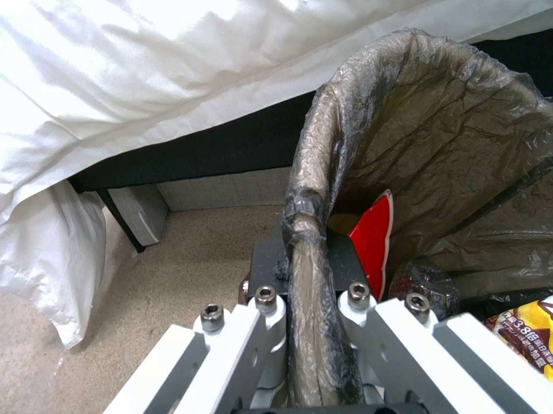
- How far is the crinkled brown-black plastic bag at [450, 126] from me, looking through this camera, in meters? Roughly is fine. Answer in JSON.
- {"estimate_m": 0.19}
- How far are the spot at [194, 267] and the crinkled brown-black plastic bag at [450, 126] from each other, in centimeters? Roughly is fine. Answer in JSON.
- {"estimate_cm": 57}
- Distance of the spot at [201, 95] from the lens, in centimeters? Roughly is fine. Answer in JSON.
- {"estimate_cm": 41}
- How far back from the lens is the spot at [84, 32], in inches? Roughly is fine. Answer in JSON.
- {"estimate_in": 14}
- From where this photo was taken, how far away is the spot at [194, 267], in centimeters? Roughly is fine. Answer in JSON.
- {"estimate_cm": 65}
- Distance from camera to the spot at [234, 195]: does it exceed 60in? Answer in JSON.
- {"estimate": false}
